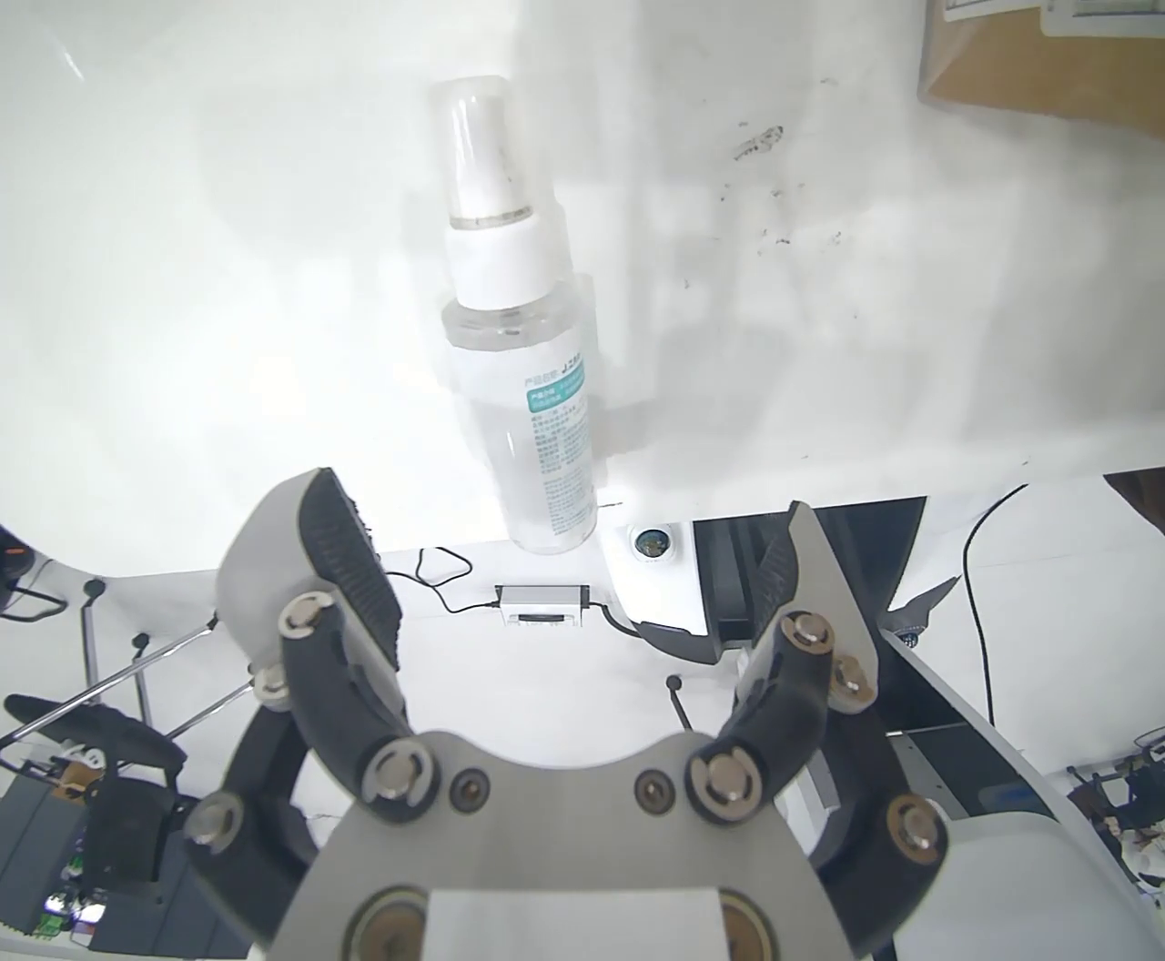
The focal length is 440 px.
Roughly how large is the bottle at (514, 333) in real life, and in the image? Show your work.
Physical span: about 14.4 cm
Edge pixels: (460, 80), (562, 551)
Span in the image = sqrt((562 - 460)^2 + (551 - 80)^2) = 482 px
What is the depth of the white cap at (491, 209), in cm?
11.0
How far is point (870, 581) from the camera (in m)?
0.657
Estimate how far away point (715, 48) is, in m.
0.097
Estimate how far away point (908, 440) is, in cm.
17.5
